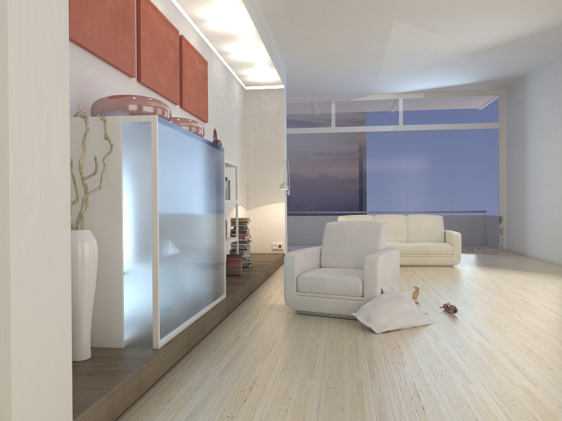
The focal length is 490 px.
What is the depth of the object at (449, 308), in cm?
462.1
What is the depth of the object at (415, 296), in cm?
510.0
